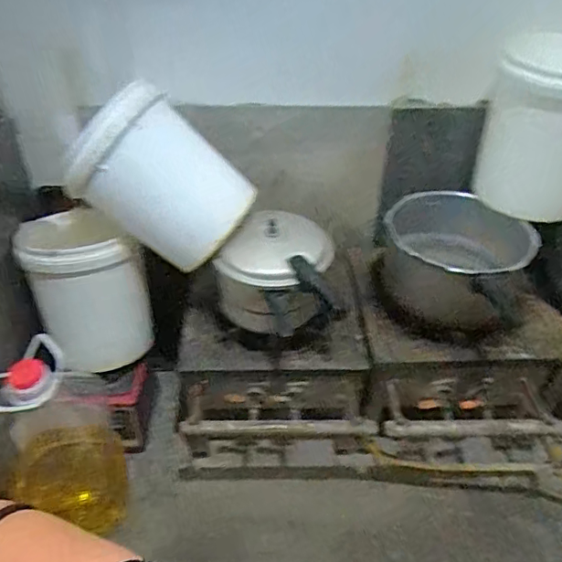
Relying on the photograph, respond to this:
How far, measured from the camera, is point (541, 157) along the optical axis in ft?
4.521

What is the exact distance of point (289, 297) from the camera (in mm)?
1247

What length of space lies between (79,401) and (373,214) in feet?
3.258

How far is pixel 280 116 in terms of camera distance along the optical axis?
1.443 metres

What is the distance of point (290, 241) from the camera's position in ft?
4.097

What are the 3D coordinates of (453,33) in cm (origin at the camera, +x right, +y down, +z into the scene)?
(45.8, -65.7, 140.2)

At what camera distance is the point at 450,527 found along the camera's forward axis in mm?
1387

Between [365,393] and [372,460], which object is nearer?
[365,393]

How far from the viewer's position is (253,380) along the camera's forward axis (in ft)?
4.184

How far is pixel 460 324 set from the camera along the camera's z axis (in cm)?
123.5

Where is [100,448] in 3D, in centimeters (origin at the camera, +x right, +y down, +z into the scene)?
(-47.9, 44.3, 140.5)

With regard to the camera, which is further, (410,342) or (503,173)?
(503,173)

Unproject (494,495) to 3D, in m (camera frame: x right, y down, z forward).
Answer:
(0.568, 0.571, 1.415)

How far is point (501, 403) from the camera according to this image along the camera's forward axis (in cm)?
132.8

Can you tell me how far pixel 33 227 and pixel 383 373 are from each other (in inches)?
38.06

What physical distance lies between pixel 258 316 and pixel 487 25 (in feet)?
3.221

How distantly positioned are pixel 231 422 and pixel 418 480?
1.934 ft

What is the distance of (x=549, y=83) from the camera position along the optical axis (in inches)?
49.43

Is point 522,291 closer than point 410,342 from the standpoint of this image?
No

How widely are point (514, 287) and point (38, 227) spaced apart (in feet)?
4.167

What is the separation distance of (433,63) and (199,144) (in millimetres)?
746
